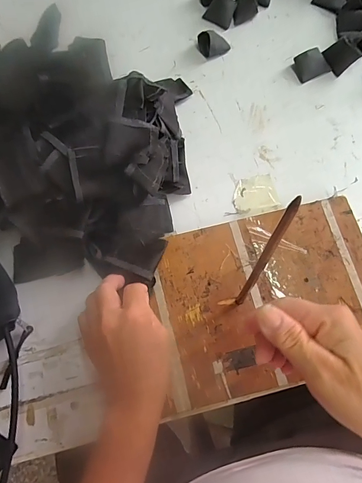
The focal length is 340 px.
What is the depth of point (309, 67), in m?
0.447
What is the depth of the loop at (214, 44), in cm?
46.6
